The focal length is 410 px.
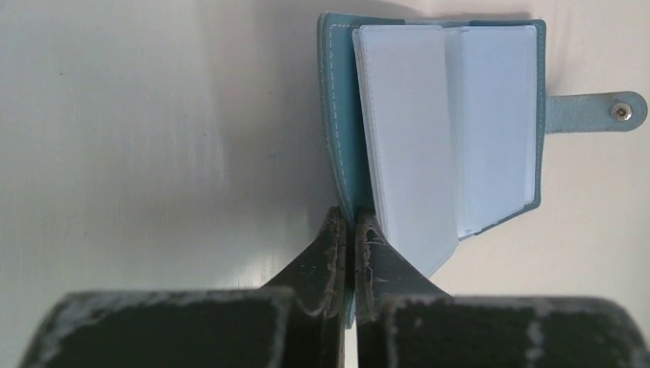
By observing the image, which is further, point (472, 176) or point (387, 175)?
point (472, 176)

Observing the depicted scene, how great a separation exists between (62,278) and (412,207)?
109 mm

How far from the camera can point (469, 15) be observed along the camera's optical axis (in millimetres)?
183

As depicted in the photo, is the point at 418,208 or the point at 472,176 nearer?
the point at 418,208

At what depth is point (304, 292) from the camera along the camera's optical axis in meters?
0.078

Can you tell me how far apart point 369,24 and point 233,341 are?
0.118 meters

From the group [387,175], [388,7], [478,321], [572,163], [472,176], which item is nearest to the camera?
[478,321]

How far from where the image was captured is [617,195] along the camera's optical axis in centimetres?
29.7

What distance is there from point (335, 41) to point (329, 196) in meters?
0.060

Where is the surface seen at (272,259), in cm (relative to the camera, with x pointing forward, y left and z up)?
(14.9, 1.8, -2.7)

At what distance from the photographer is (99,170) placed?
117mm

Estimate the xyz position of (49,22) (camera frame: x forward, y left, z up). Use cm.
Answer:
(10.6, 6.9, 4.0)

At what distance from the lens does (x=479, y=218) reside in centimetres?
18.9

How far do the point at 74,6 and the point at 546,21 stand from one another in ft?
0.724

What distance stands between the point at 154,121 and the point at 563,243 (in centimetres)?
25.5

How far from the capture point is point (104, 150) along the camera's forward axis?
11.7cm

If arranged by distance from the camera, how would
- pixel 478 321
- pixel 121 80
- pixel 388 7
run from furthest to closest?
pixel 388 7 → pixel 121 80 → pixel 478 321

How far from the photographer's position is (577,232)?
270 millimetres

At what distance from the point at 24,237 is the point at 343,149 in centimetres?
8.8

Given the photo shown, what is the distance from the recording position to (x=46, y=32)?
10.6cm

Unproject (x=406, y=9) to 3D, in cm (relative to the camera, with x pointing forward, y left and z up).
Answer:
(16.4, -3.3, 7.2)

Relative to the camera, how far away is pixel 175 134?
0.126 meters

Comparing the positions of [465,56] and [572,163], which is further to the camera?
[572,163]
